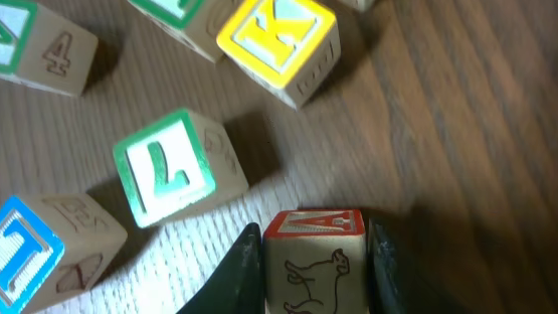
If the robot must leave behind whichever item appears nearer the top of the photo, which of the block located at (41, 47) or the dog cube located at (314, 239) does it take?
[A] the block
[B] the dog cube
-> [B] the dog cube
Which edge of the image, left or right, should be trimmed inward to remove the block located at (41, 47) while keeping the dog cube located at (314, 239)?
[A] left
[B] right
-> [A] left
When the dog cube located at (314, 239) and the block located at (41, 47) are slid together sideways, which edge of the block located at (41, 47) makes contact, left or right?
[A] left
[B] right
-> [B] right
